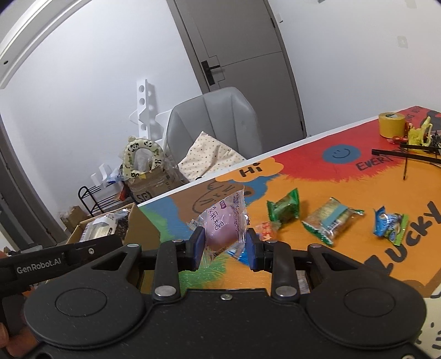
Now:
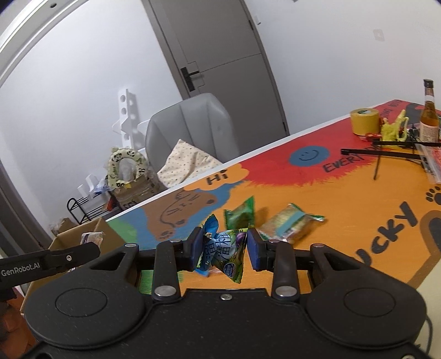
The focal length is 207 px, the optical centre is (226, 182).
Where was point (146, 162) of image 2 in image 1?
[163, 153]
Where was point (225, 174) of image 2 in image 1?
[258, 167]
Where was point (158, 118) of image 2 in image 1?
[181, 109]
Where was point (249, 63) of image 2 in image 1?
[269, 61]
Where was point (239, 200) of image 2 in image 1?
[280, 192]
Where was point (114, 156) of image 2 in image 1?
[131, 146]
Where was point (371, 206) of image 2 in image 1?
[403, 203]
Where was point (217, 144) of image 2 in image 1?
[240, 138]
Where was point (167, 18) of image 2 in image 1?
[189, 11]
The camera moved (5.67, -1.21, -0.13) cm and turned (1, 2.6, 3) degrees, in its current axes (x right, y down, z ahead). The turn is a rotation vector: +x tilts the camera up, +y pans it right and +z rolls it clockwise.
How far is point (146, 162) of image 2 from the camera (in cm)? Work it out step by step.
Match in image 1: (163, 153)
Lens distortion: small
With the camera's turn undone = (163, 153) rotated by (-1, -2.6, -3) degrees = (151, 160)
Shift in x = 151 - 146 = 5 px, too small to triangulate
Depth by eye ≈ 164.3 cm
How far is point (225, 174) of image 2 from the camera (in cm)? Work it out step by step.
Match in image 1: (258, 167)
Lens distortion: small
With the camera's turn undone = (258, 167) rotated by (-1, -2.6, -3) degrees = (248, 169)
Shift in x = 248 - 225 = 23 px
Pixels from centre = 248 - 226 = 22 px
Depth = (focal length * move right - pixels from centre * move ahead) / shift = (207 * 5.67 - 22 * (-0.13)) / 23 = (1173.69 - (-2.86)) / 23 = 1176.55 / 23 = 51.2 cm
